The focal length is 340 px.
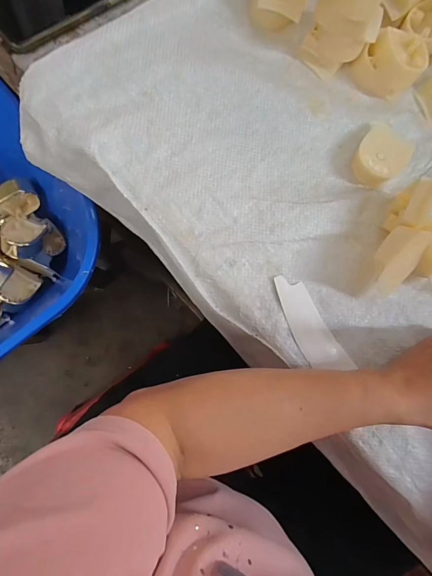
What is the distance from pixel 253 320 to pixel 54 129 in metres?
0.252

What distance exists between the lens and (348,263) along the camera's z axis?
13.17 inches

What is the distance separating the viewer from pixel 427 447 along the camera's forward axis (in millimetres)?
316

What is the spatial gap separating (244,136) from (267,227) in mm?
98

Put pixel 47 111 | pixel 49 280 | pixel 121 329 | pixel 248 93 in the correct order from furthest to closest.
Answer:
1. pixel 121 329
2. pixel 49 280
3. pixel 248 93
4. pixel 47 111

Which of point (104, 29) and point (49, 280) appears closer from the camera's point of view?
point (104, 29)

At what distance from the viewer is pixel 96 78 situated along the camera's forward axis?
31.7cm

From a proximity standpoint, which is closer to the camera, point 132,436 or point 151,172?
point 132,436

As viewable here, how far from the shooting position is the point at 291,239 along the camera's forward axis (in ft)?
1.061

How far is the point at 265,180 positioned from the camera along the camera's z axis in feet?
1.099

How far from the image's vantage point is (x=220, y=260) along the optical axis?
12.40 inches

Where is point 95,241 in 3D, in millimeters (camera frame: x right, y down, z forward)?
(-140, -54, 392)

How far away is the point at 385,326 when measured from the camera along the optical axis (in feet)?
1.087

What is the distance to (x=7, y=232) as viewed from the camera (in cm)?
43.7

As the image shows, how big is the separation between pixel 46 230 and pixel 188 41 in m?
0.292

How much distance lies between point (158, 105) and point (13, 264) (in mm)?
295

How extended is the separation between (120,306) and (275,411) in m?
0.808

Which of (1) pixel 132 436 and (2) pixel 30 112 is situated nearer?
(1) pixel 132 436

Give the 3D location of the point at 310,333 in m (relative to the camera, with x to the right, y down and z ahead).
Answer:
(0.089, 0.043, 0.315)

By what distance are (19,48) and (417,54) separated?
389 millimetres

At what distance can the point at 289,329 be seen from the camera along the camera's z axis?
31.5 cm

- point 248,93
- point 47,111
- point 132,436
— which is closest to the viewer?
point 132,436

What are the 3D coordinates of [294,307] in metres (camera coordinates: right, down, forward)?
(0.074, 0.018, 0.317)
